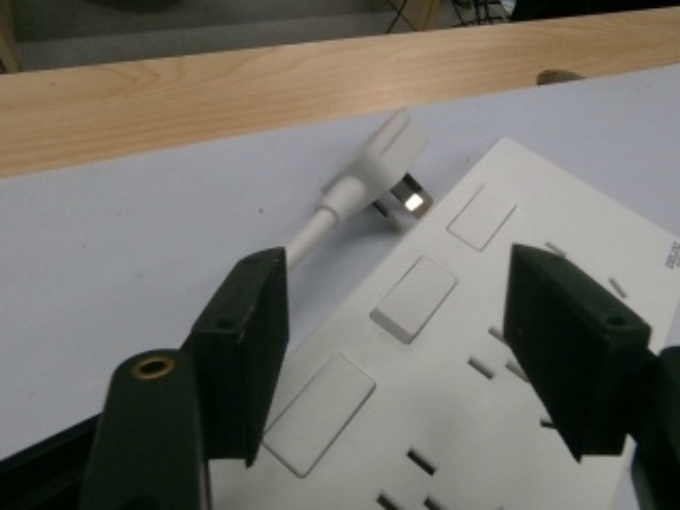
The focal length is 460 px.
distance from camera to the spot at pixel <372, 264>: 17 centimeters.
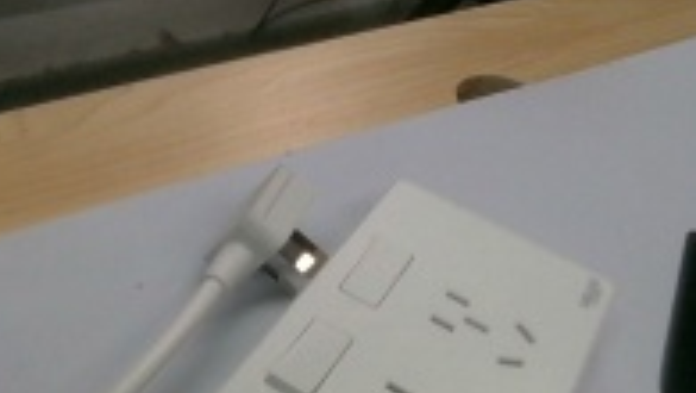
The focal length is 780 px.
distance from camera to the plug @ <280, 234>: 25 centimeters.
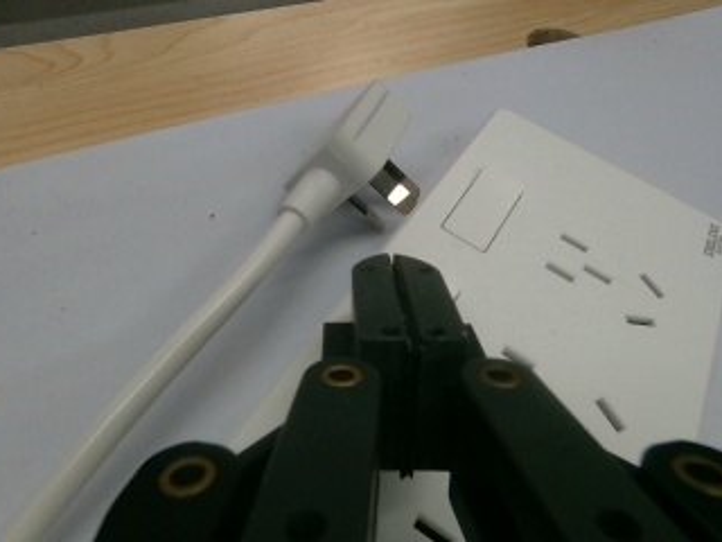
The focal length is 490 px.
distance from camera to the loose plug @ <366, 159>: 13 centimeters.
